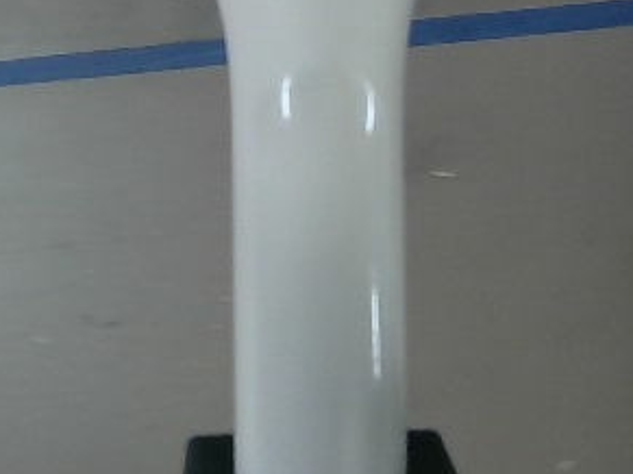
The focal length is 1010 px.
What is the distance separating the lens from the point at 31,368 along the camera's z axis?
413 millimetres

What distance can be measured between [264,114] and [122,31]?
23.4 centimetres

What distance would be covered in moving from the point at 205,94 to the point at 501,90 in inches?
4.27

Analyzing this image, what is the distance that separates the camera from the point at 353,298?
0.448 ft

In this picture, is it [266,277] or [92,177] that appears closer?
[266,277]

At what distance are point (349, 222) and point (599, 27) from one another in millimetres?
260

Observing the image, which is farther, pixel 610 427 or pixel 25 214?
pixel 610 427

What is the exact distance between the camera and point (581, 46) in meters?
0.368

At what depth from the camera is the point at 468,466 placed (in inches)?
17.60

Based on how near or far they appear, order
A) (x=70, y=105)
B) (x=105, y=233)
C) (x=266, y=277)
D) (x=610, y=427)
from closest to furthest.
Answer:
1. (x=266, y=277)
2. (x=70, y=105)
3. (x=105, y=233)
4. (x=610, y=427)

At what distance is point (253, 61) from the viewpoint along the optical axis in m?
0.136

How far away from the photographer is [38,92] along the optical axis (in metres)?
0.362

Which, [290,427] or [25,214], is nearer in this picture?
[290,427]

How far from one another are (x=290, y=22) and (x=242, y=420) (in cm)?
5.6

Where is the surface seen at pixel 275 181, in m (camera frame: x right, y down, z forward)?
(-0.006, -0.007, 0.136)

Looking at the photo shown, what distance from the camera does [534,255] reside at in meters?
0.404

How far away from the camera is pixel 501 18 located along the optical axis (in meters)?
0.361

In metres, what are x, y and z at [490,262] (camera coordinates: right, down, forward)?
(0.067, 0.009, 0.404)

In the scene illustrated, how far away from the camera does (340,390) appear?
0.138m

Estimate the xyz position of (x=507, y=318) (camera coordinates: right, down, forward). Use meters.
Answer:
(0.076, 0.032, 0.416)

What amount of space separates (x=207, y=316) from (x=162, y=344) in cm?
2.3

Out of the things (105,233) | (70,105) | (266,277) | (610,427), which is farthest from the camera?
(610,427)

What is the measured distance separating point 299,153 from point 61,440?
32.8 centimetres
